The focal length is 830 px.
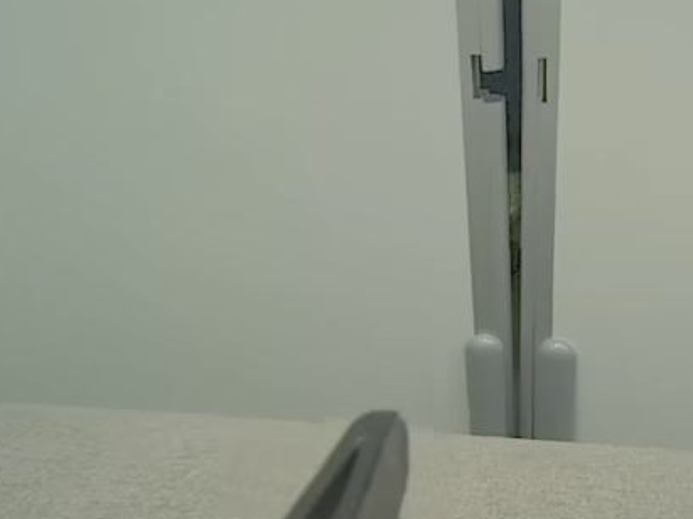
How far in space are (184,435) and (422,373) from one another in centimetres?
38.2

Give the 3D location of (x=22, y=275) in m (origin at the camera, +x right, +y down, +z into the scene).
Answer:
(-0.325, 0.021, 0.950)

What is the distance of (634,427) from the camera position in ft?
2.572

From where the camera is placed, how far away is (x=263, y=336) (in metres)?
0.888

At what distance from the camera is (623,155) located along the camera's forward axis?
0.690 m

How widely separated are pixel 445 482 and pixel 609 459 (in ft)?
0.313

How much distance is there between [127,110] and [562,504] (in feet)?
1.931

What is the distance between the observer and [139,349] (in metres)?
0.944

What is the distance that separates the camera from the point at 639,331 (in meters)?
0.746

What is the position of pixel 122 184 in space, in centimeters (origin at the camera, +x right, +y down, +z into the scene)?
(-20.6, -6.7, 86.6)

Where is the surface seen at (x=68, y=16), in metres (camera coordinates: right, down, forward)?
(-0.232, -0.206, 0.813)

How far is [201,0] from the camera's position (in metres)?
0.768

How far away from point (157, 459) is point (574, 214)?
421 millimetres

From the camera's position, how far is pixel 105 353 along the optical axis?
0.960m

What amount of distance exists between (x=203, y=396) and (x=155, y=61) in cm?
34.9

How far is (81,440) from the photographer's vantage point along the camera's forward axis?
1.648 ft

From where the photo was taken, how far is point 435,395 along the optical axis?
856mm
